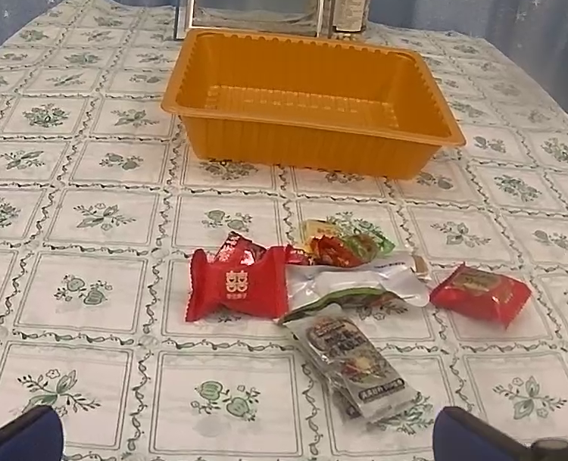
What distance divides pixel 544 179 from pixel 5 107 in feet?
1.98

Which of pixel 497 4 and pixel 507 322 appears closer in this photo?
pixel 507 322

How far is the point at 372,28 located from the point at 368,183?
0.51 metres

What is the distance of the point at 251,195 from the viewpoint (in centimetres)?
48.5

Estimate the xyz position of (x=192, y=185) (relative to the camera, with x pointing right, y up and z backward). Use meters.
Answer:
(-0.079, 0.040, -0.490)

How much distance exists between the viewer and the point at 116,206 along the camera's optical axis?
453 millimetres

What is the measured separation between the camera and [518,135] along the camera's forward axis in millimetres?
653

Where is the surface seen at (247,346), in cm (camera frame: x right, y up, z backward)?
(-2.3, -7.3, -35.1)

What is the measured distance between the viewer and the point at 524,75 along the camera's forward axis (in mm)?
852

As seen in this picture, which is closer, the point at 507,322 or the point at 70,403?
the point at 70,403

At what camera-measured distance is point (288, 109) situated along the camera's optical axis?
2.028 ft

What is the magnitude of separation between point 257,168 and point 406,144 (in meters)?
0.14

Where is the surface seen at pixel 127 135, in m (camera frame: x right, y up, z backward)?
(-0.155, 0.096, -0.545)

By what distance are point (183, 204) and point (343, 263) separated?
149mm

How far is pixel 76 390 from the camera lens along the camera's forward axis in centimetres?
30.7

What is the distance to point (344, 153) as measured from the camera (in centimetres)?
50.8

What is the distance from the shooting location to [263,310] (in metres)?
0.37

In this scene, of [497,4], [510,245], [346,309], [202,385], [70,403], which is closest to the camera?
[70,403]

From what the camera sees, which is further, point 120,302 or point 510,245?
point 510,245

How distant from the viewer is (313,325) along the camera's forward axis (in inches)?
13.58

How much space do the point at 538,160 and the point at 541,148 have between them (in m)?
0.03

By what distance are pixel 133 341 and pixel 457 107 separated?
52.5 cm

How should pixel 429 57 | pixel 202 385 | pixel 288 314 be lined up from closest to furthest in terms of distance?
1. pixel 202 385
2. pixel 288 314
3. pixel 429 57
